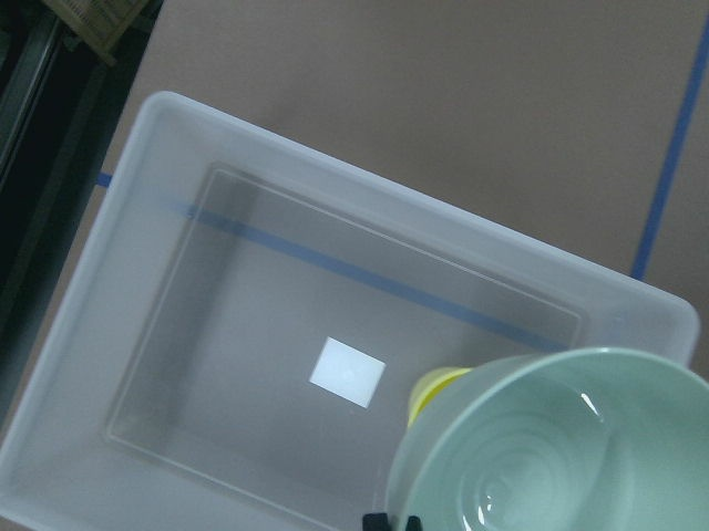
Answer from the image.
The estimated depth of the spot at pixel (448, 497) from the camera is 8.4 in.
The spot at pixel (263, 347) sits 14.7 in from the camera.
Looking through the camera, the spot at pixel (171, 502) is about 14.3 in away.
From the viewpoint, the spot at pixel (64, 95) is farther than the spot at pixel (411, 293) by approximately 31.9 in.
